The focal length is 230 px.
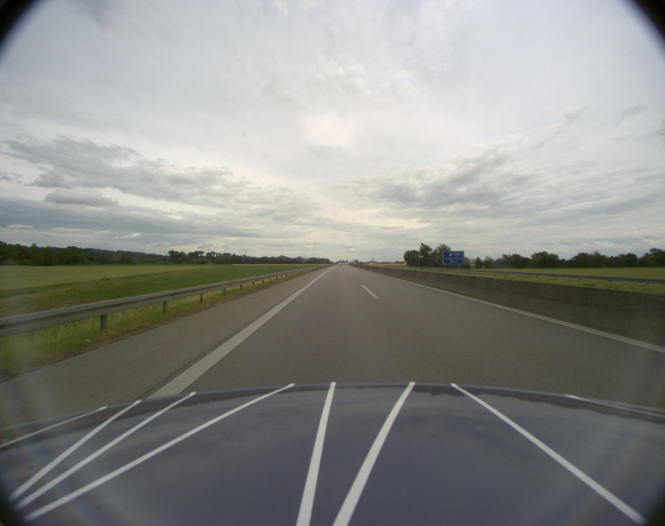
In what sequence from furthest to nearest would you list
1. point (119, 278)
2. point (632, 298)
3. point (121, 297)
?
point (119, 278)
point (121, 297)
point (632, 298)

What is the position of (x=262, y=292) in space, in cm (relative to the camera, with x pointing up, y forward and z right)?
(-158, 1369, -416)

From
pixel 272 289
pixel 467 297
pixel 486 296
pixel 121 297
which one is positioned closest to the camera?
pixel 486 296

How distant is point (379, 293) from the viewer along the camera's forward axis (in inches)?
476

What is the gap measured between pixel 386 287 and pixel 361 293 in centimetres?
295

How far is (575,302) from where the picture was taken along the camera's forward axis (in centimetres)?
566

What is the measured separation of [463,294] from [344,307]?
5592 mm

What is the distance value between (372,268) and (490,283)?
31.0 m

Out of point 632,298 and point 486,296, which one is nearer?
point 632,298

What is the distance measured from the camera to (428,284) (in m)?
14.5

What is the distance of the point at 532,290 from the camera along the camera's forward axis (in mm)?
6906

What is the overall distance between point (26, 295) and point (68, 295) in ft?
9.36

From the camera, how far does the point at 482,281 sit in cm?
929

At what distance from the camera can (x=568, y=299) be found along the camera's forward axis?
19.0ft

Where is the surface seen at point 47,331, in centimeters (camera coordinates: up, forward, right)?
(-119, 422, -517)

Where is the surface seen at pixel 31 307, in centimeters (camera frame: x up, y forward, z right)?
(-311, 1759, -2278)

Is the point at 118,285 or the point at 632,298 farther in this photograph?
the point at 118,285

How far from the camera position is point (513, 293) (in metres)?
7.64

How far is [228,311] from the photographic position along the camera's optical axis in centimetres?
843

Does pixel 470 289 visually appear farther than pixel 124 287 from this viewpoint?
No

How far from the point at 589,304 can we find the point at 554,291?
0.84m

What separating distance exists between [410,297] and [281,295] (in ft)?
21.2

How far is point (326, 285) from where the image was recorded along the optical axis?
54.6ft
